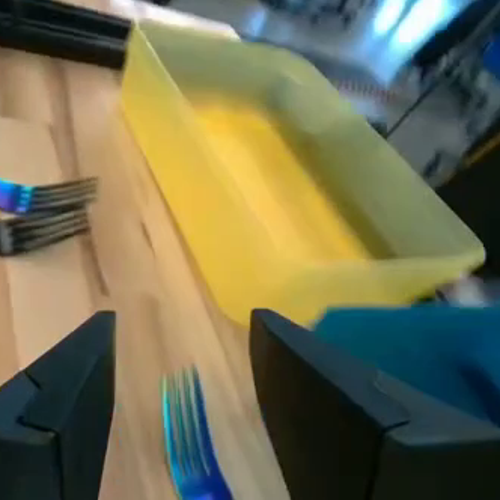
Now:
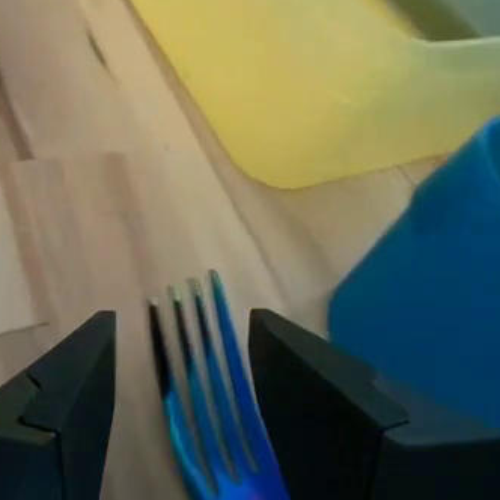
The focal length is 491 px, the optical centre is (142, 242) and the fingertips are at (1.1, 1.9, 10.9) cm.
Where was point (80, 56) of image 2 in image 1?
[137, 238]
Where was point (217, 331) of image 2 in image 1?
[194, 400]
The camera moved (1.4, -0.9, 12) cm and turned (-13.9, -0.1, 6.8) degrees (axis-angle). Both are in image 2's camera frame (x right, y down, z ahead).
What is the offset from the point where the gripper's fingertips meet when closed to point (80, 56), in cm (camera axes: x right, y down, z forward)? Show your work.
Same point in image 1: (137, 238)
Lens distortion: small
Corrected for the turn = (137, 238) rotated by (13.9, 0.1, -6.8) degrees = (130, 117)
Shift in y = 117 - 56 = 61 px
Pixels from centre = 117 - 242 = -125 px
Depth = (focal length · move down - pixels from centre · move ahead) / shift = (491 · (-0.9) - (-125) · 12) / 61 = (-441.9 - (-1500)) / 61 = 1058.1 / 61 = 17.3 cm
Right of the camera = (x - centre x) · depth / focal length = (80 - 142) · 17.3 / 491 = -2.2 cm
Down from the camera = (y - centre y) · depth / focal length = (56 - 242) · 17.3 / 491 = -6.6 cm
Offset = (right, down, depth) - fingertips = (-2.2, -6.6, 17.3) - (1.1, 1.9, 10.9) = (-3.3, -8.5, 6.4) cm
Between the fingers? no
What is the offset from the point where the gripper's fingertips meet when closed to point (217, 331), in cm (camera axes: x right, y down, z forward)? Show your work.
Same point in image 1: (194, 400)
Lens distortion: small
Corrected for the turn = (194, 400) rotated by (13.9, 0.1, -6.8) degrees = (203, 269)
Shift in y = 269 - 331 = -62 px
Pixels from centre = 269 - 242 = 27 px
Depth = (focal length · move down - pixels from centre · move ahead) / shift = (491 · (-0.9) - 27 · 12) / (-62) = (-441.9 - 324) / (-62) = -765.9 / (-62) = 12.4 cm
Right of the camera = (x - centre x) · depth / focal length = (217 - 142) · 12.4 / 491 = 1.9 cm
Down from the camera = (y - centre y) · depth / focal length = (331 - 242) · 12.4 / 491 = 2.2 cm
Offset = (right, down, depth) - fingertips = (1.9, 2.2, 12.4) - (1.1, 1.9, 10.9) = (0.8, 0.3, 1.5) cm
Between the fingers? maybe
